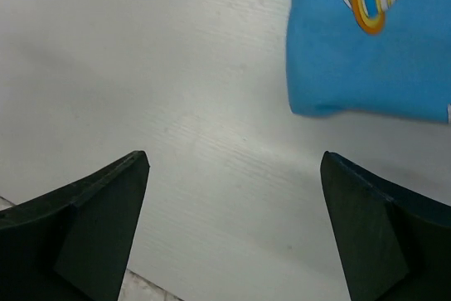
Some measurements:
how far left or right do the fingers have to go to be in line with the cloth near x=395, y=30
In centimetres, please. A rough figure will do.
right 10 centimetres
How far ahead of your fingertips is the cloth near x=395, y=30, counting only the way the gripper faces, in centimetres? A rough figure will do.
9 centimetres
